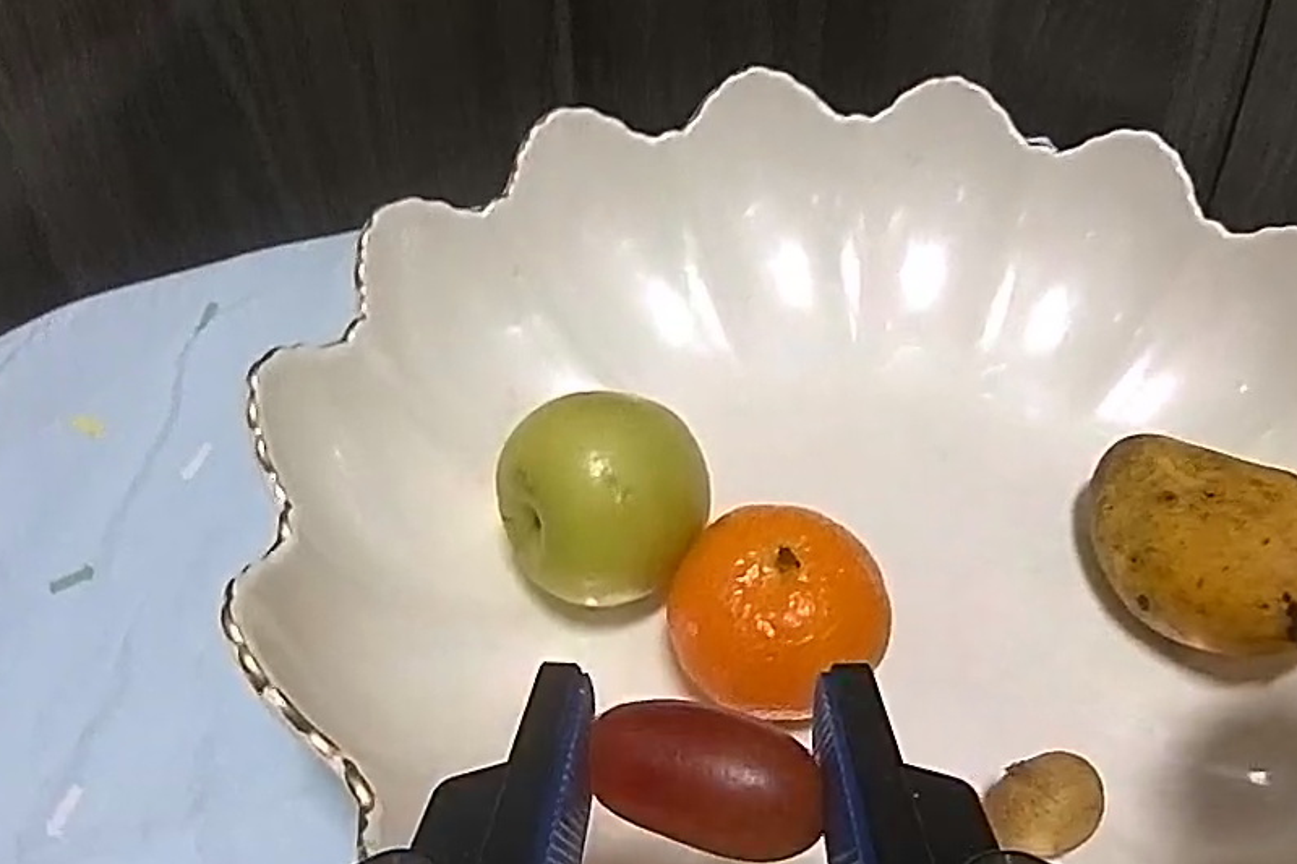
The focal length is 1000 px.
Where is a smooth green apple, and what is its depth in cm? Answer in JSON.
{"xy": [602, 495], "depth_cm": 20.9}
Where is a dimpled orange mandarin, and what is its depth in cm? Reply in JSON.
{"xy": [780, 603], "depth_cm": 19.7}
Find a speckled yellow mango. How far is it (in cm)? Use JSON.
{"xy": [1223, 542], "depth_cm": 20.4}
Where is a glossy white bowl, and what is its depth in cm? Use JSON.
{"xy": [876, 312], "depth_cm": 29.8}
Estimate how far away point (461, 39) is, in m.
0.516
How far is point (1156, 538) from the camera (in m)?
0.216
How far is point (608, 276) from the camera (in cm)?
28.3
